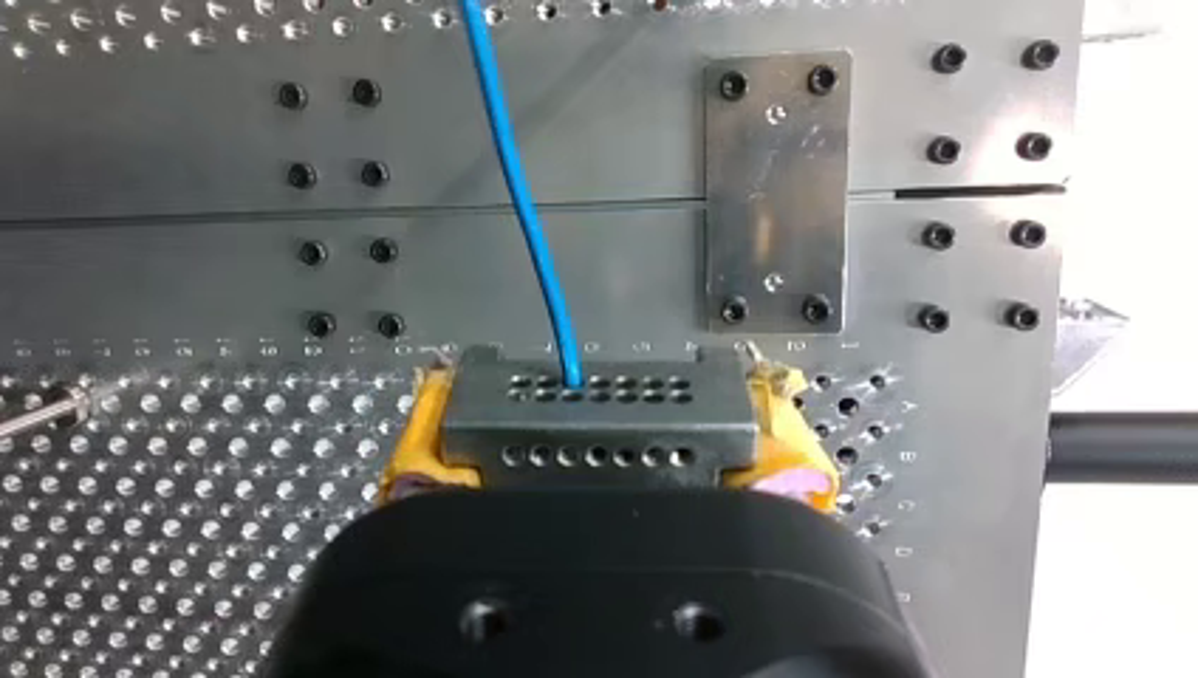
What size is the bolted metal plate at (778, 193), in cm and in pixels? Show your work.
Physical span ≈ 10.7 cm
Edges: (774, 332), (777, 55)
Apparent span = √((777 − 774)² + (332 − 55)²) = 277 px
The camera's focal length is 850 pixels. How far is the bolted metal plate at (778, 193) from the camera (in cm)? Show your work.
Depth = focal length × physical span ÷ apparent span = 850 × 10.7 ÷ 277 = 32.8 cm
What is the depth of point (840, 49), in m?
0.316
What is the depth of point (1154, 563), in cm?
37.7
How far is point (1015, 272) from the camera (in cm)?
32.8
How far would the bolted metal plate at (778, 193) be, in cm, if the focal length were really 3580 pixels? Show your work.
Depth = focal length × physical span ÷ apparent span = 3580 × 10.7 ÷ 277 = 138.3 cm
